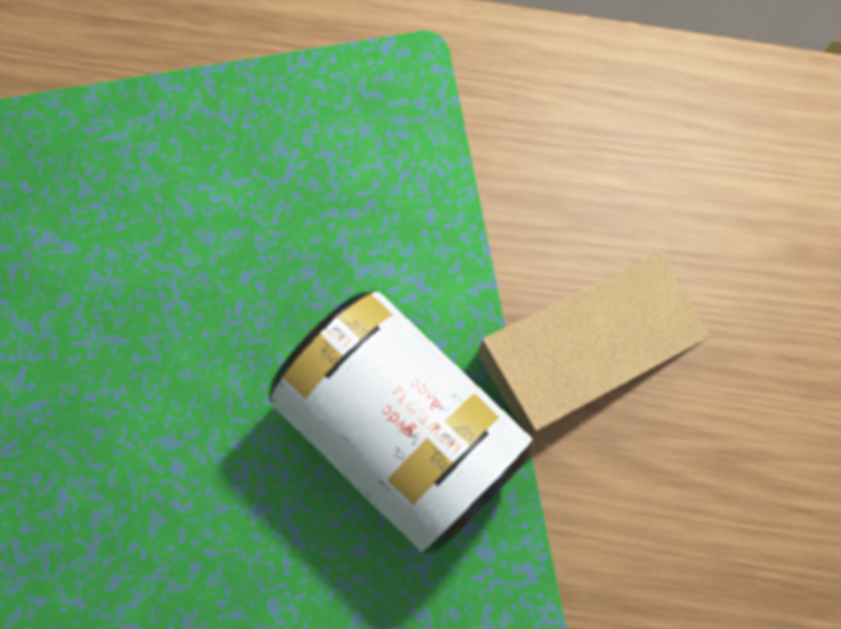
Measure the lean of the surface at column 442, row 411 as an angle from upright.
approx. 70°
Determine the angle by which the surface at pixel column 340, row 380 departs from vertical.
approx. 75°
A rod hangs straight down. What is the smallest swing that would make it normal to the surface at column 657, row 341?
approx. 16°
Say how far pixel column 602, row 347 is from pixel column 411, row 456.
approx. 13 cm
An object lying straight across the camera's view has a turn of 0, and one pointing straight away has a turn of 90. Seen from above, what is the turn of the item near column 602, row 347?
approx. 29°
